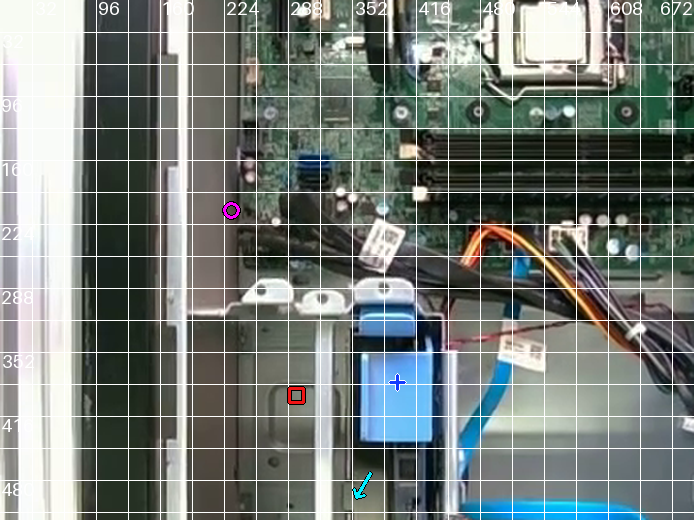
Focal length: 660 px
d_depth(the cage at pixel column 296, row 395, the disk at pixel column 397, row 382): 6.1 in.
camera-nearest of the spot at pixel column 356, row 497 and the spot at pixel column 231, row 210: The spot at pixel column 356, row 497.
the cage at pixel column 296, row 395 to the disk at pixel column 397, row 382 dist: 6.5 in.
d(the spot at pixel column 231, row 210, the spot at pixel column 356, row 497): 6.9 in.
